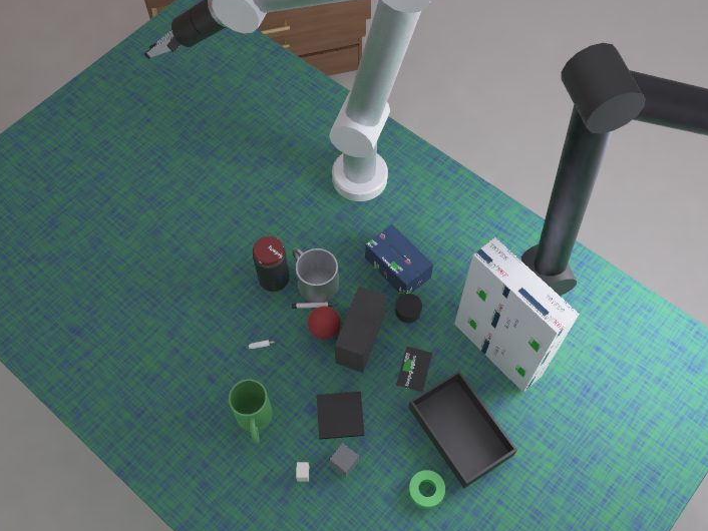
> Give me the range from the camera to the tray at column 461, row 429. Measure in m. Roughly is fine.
1.5 m
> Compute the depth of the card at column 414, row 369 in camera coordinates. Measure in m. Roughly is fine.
1.6 m
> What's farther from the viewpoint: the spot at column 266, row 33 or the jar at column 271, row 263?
the spot at column 266, row 33
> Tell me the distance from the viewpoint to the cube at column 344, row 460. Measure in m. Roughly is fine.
1.4 m
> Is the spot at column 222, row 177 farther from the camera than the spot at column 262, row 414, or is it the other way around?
the spot at column 222, row 177
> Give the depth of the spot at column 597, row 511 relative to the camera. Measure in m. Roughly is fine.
1.4 m
